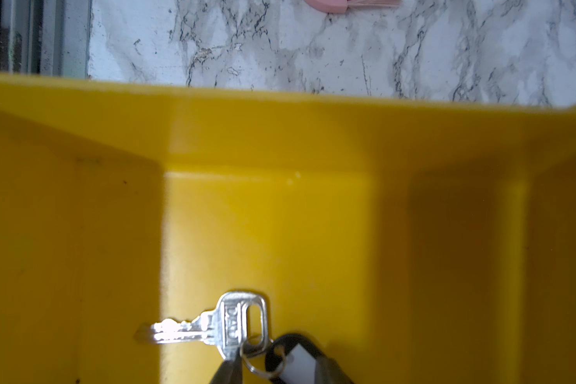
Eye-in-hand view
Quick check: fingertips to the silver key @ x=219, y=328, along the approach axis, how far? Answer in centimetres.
1.2 cm.
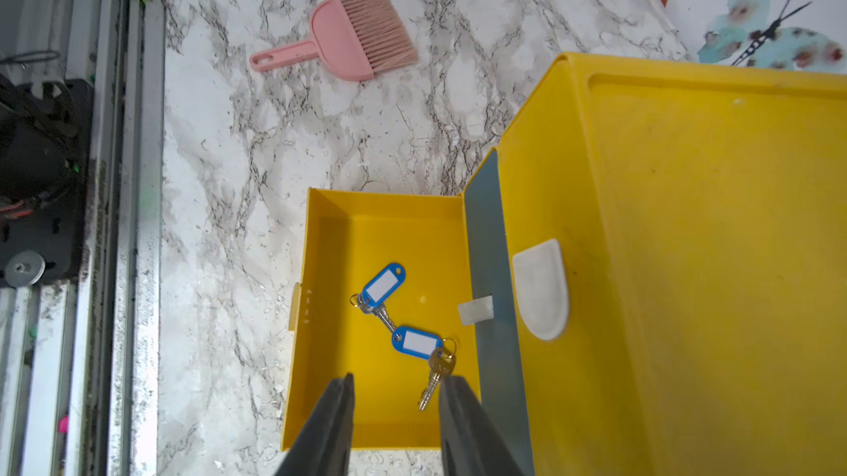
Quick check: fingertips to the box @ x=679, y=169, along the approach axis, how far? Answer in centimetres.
5.8 cm.
